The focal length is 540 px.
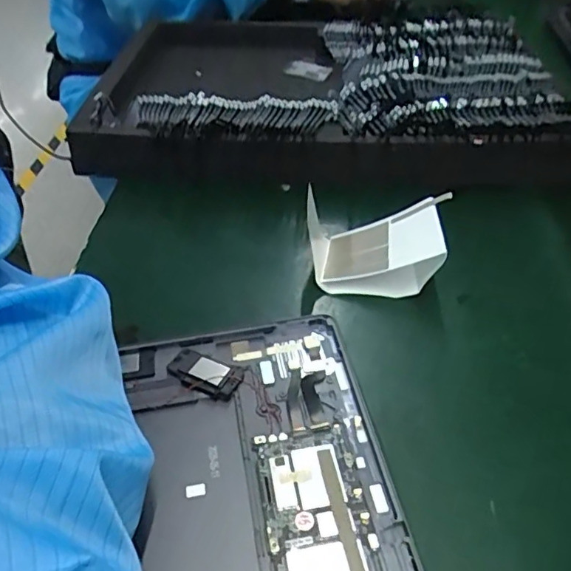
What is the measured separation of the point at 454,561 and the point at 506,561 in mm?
23

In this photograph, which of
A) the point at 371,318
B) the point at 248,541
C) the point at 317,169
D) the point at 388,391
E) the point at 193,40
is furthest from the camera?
the point at 193,40

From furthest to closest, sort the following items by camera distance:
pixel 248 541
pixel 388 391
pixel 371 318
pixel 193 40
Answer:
pixel 193 40 > pixel 371 318 > pixel 388 391 > pixel 248 541

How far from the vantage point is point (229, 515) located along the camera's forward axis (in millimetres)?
238

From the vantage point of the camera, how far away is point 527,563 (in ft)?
0.78

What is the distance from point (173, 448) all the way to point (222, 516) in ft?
0.14

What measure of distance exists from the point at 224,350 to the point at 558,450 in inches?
7.17

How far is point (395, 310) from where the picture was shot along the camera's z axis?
35.9 centimetres

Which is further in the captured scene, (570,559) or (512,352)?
(512,352)

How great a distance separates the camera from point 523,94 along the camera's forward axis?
46.3 centimetres

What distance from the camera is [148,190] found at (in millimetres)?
449

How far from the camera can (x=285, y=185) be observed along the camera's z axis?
1.503ft

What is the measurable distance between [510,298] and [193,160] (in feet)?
0.86

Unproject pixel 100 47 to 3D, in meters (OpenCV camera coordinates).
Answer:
(-0.273, -0.350, 0.804)

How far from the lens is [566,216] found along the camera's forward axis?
424mm

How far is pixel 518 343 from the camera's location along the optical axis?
32.6 cm

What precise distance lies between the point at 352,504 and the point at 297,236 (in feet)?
0.70

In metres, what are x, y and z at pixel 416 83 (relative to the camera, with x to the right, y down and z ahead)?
(0.118, -0.181, 0.489)

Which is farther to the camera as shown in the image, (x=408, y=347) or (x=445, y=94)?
(x=445, y=94)

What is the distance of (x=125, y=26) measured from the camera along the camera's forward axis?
66.4cm

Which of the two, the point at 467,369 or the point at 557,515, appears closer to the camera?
the point at 557,515

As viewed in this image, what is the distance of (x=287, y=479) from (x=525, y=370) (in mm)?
158

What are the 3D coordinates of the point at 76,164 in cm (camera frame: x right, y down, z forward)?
(-17.9, -10.3, 46.5)
